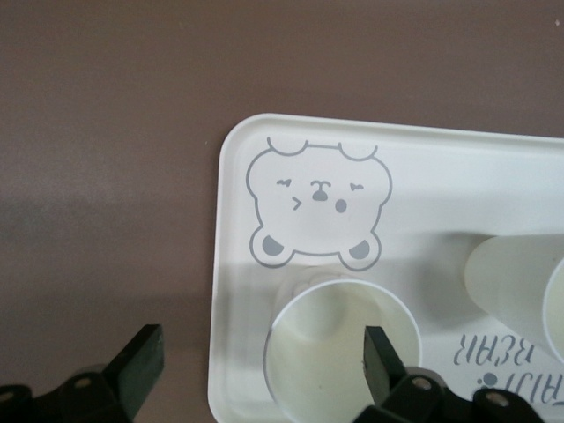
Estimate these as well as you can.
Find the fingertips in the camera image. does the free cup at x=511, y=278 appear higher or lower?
higher
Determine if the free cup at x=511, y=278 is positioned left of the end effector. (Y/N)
N
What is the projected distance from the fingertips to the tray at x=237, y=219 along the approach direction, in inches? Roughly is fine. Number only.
3
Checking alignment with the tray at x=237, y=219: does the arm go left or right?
left
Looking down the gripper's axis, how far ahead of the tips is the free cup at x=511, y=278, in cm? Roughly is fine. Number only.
3
